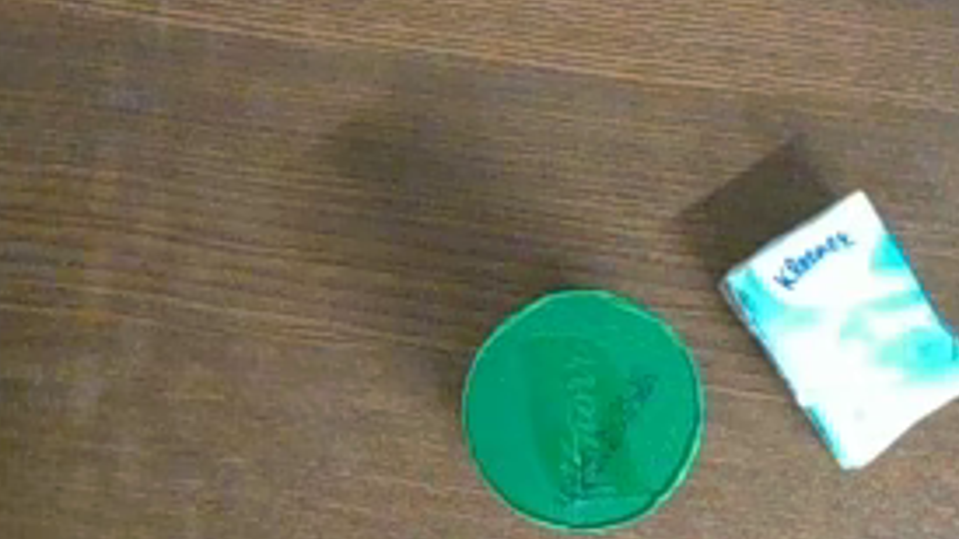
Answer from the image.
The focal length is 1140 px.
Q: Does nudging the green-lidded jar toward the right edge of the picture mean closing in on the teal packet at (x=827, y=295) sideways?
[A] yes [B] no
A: [A] yes
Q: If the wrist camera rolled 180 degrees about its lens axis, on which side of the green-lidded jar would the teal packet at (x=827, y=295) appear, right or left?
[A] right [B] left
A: [B] left
